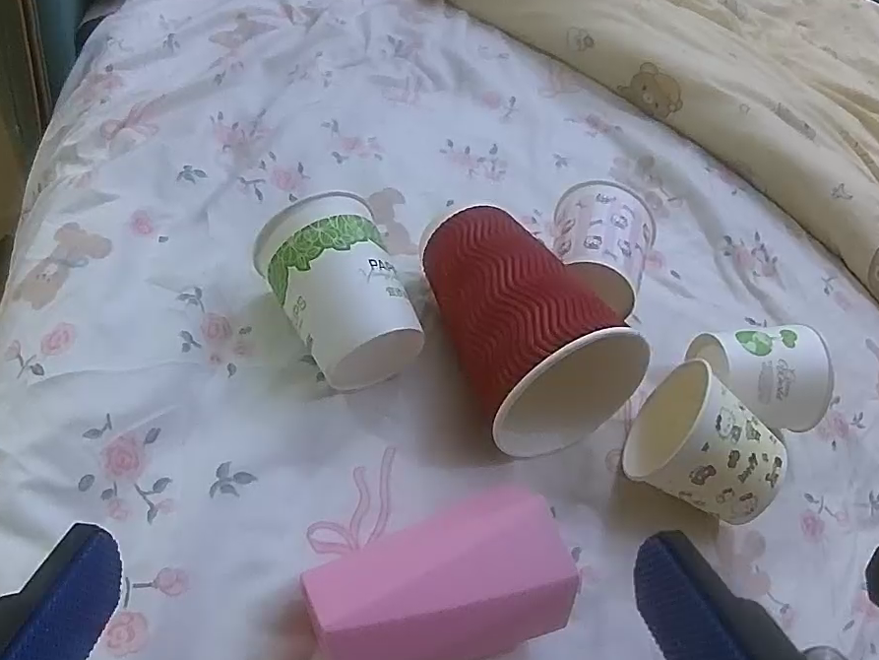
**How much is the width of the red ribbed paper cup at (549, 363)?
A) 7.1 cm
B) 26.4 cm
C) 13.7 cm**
A

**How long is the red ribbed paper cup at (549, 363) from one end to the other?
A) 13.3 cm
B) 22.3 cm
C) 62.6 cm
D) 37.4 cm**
A

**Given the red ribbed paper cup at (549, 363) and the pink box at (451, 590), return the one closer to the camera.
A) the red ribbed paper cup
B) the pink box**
B

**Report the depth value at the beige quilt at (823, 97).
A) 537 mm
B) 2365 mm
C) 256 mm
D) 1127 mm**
A

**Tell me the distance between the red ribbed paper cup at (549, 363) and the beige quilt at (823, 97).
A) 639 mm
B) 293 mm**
A

